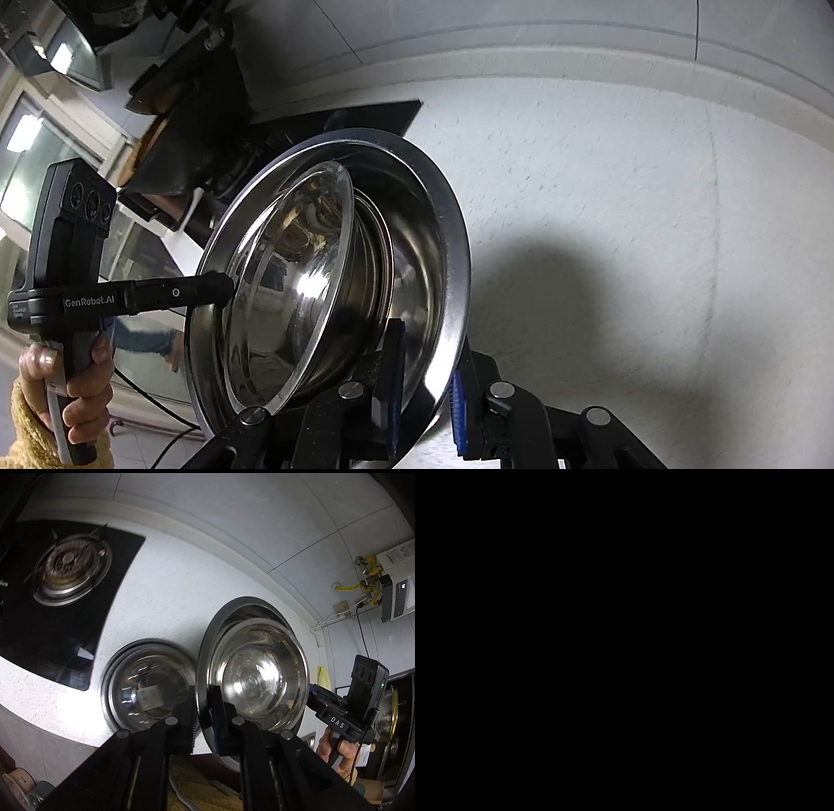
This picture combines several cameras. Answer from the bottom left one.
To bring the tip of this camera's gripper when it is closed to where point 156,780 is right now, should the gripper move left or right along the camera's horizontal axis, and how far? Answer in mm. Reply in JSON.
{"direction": "left", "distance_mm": 17}

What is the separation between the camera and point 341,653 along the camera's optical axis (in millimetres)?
650

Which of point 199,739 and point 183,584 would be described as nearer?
point 199,739

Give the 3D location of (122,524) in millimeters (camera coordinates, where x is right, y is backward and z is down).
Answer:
(-233, -301, -346)

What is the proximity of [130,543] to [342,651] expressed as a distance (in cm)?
104.8

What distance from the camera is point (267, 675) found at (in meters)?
0.181

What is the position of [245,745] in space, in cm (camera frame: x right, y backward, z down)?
(1.8, -6.2, 4.5)

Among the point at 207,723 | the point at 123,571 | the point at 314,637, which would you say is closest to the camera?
the point at 207,723

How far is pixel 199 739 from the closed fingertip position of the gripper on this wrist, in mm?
228

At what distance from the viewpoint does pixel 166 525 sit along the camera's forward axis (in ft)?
1.137

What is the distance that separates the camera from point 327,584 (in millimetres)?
472

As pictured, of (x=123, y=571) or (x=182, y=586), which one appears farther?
(x=182, y=586)

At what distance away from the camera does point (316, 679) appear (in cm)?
68.1

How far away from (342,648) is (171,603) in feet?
2.963

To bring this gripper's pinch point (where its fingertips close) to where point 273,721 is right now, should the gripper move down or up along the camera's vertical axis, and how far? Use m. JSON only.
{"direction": "down", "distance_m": 0.051}

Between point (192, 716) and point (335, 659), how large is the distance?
0.946m

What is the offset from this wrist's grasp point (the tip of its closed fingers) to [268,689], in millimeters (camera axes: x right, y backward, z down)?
(77, -48, 15)

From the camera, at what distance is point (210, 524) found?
356mm

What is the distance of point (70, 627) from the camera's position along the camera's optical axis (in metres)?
0.207

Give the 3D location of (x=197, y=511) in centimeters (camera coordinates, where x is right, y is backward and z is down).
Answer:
(-2.3, -31.3, -36.7)

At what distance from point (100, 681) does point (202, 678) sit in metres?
0.211

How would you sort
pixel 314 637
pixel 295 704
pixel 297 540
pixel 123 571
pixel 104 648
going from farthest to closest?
pixel 314 637, pixel 297 540, pixel 123 571, pixel 104 648, pixel 295 704

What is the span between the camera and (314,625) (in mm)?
757

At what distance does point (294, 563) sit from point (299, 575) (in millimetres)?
70

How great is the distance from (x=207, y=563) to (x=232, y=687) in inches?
15.45

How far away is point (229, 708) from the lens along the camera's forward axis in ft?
0.327

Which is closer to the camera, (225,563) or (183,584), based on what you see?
(183,584)
